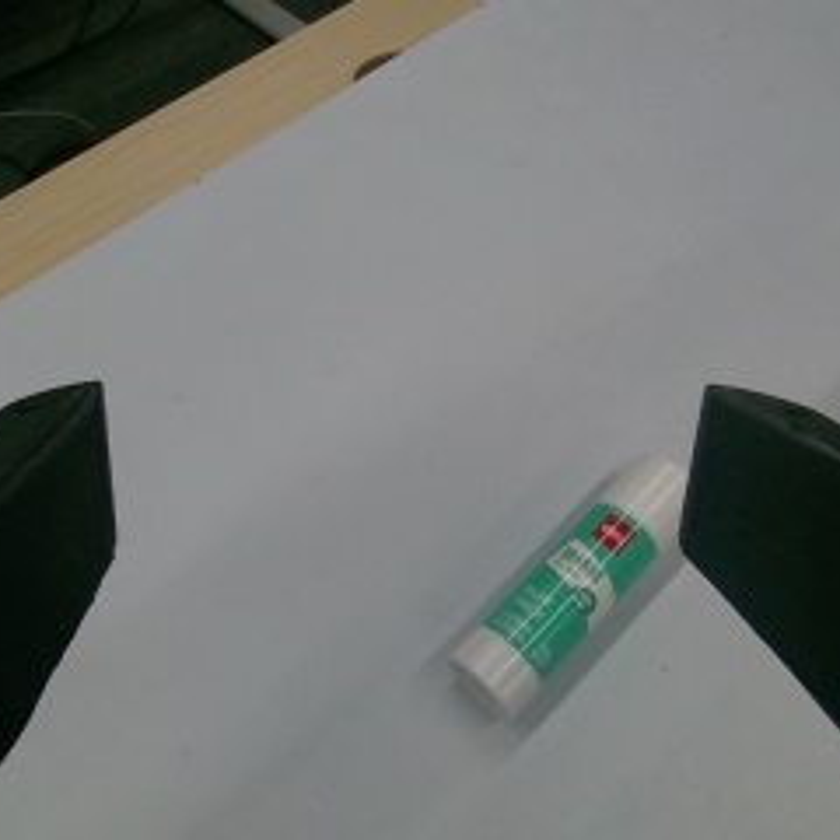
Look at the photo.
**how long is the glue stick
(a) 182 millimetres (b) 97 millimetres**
b

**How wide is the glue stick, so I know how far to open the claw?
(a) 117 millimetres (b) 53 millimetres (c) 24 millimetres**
c

